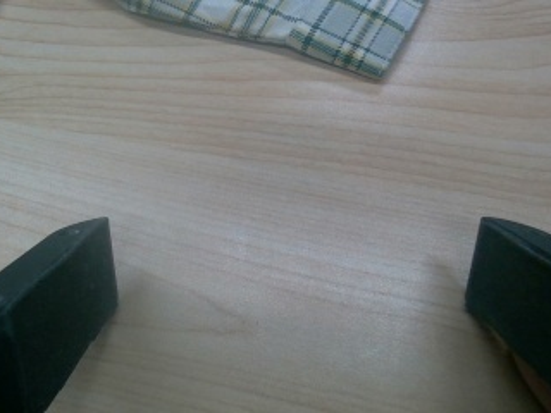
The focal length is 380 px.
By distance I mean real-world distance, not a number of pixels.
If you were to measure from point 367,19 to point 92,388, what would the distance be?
0.475ft

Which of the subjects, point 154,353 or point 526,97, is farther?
point 526,97

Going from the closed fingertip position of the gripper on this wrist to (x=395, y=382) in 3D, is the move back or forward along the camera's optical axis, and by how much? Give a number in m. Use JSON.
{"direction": "back", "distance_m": 0.023}

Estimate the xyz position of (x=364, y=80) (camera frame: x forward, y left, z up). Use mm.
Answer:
(135, -32, 45)

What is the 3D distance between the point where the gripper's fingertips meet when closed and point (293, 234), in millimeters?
6

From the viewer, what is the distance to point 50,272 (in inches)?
2.36

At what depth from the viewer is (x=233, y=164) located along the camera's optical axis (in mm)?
117

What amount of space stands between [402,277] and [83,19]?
15.4cm

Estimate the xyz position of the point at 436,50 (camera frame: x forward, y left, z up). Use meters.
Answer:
(0.143, -0.060, 0.059)

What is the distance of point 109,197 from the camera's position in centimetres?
11.0

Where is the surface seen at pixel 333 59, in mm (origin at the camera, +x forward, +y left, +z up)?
(137, -21, 54)

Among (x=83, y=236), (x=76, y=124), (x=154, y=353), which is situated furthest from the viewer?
(x=76, y=124)

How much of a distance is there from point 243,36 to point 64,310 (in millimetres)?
118

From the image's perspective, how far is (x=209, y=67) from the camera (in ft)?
0.45

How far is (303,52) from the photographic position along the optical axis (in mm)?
140

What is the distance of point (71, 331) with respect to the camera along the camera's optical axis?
6.6 centimetres

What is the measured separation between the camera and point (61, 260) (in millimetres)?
63

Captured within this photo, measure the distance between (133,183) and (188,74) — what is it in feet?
0.16

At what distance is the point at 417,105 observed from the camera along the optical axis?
0.426 feet

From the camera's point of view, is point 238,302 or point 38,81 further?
point 38,81

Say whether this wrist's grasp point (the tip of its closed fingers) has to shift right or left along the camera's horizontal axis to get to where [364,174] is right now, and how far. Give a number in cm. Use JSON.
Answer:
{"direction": "right", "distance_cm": 2.3}

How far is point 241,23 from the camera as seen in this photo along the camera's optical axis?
14.2 cm

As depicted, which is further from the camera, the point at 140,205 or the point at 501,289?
the point at 140,205

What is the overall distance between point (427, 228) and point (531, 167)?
42mm

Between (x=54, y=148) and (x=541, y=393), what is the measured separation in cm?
14.2

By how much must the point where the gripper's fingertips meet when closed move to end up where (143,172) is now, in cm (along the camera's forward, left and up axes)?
(0.2, 4.5, 1.7)

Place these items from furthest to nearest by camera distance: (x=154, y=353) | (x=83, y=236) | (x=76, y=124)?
1. (x=76, y=124)
2. (x=154, y=353)
3. (x=83, y=236)
